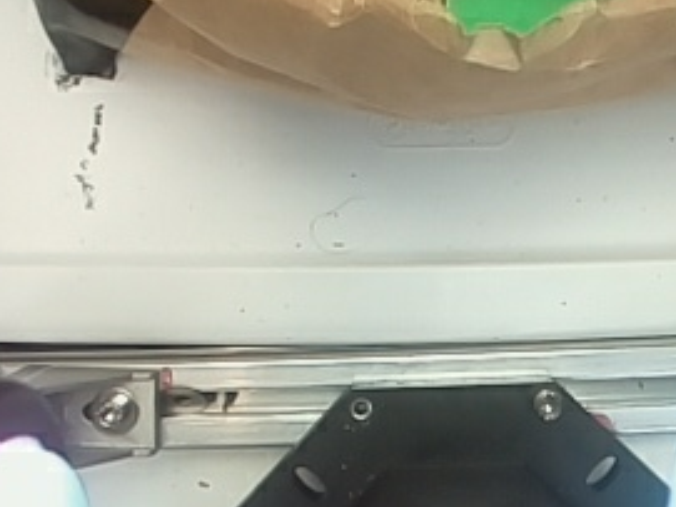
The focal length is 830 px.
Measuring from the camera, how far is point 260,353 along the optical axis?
0.943ft

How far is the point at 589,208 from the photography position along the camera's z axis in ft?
0.924

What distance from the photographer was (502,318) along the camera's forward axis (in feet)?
0.931

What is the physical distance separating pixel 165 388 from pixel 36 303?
5.4 cm

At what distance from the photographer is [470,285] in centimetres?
28.3

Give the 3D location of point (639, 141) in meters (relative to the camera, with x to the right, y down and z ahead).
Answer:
(0.104, -0.038, 0.280)

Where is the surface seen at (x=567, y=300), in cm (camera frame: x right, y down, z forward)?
(7.8, 1.7, 28.3)

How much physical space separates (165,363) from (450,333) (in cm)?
9.8

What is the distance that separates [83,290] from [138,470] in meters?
0.069

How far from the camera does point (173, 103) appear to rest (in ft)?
0.924

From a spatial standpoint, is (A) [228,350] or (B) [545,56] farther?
(A) [228,350]

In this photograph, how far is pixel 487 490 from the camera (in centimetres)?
24.5

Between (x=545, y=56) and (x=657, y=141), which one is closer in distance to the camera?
(x=545, y=56)

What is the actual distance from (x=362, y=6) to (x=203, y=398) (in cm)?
17.3

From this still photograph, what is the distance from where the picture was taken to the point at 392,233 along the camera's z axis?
0.283 m

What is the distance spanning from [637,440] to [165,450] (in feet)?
0.537

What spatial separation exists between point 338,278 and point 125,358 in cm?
7.8

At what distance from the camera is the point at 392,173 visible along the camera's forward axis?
0.924 ft

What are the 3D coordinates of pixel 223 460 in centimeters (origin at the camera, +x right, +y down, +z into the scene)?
(-4.1, 7.3, 30.2)

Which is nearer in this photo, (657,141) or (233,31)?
(233,31)

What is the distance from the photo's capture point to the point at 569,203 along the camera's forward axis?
281 mm
